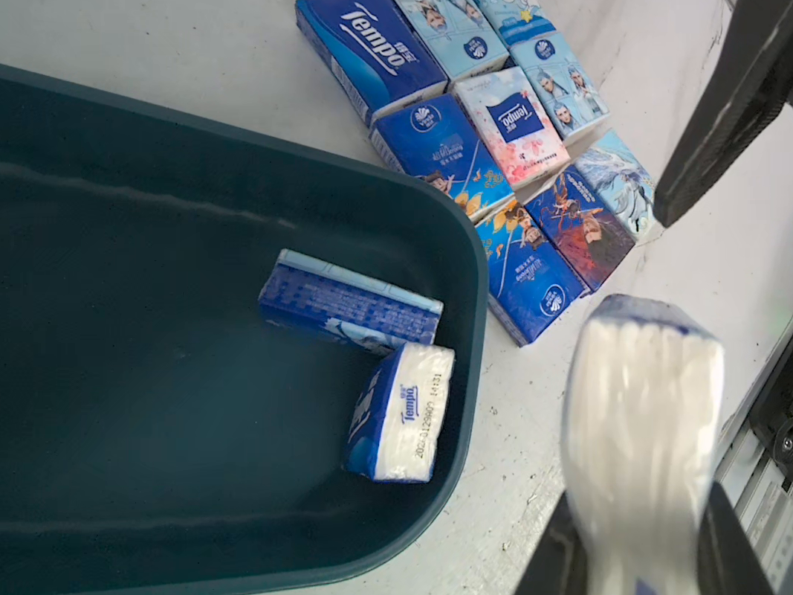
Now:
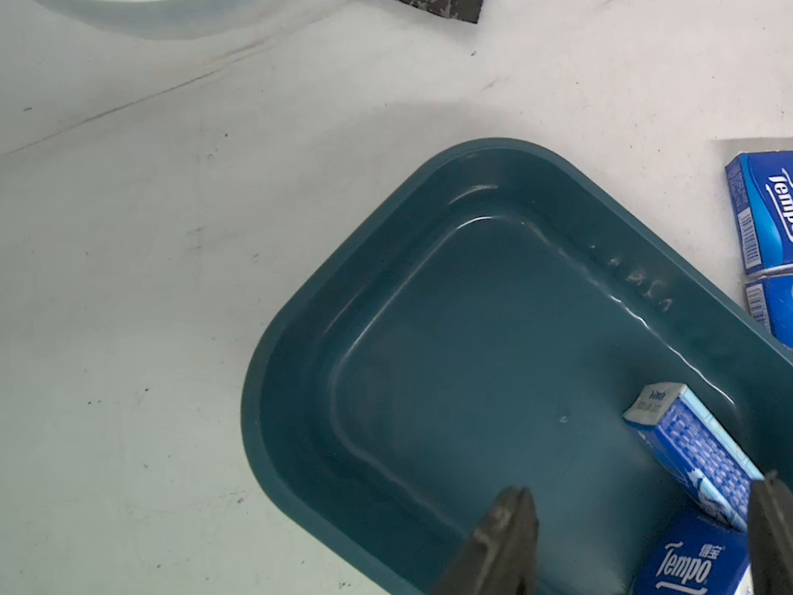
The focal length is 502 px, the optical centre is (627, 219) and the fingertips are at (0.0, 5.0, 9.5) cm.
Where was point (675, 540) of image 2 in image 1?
[359, 395]
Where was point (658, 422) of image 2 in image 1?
[262, 298]
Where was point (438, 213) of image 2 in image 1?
out of view
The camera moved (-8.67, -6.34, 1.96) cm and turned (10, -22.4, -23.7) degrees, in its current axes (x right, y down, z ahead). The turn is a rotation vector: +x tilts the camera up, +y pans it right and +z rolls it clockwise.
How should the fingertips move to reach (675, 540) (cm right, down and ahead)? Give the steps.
In image 1: (359, 395)
Lens distortion: small
Without the rotation = (359, 395) rotated by (-10, 22.4, 23.7) degrees = (506, 388)
Parallax in x = 506 - 675 = -169 px
Pixels from centre = 506 - 627 = -121 px
Depth = (focal length · move right - pixels from centre · move ahead) / parallax = (502 · (-8.67) - (-121) · 1.96) / (-169) = (-4352.34 - (-237.16)) / (-169) = -4115.18 / (-169) = 24.4 cm
Right of the camera ≈ 2.3 cm
Down from the camera ≈ 14.7 cm
From the fingertips = (right, down, depth) - fingertips = (2.3, 14.7, 24.4) - (0.0, 5.0, 9.5) = (2.3, 9.7, 14.9) cm
Would the fingertips close on that exact spot? no
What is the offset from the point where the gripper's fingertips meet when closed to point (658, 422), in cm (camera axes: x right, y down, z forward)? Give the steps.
In image 1: (262, 298)
Lens distortion: small
Without the rotation = (262, 298) rotated by (-10, 22.4, 23.7) degrees = (481, 272)
Parallax in x = 481 - 658 = -177 px
Pixels from centre = 481 - 627 = -146 px
Depth = (focal length · move right - pixels from centre · move ahead) / parallax = (502 · (-8.67) - (-146) · 1.96) / (-177) = (-4352.34 - (-286.16)) / (-177) = -4066.18 / (-177) = 23.0 cm
Right of the camera ≈ 1.4 cm
Down from the camera ≈ 8.7 cm
From the fingertips = (right, down, depth) - fingertips = (1.4, 8.7, 23.0) - (0.0, 5.0, 9.5) = (1.4, 3.7, 13.5) cm
Would the fingertips close on that exact spot? no
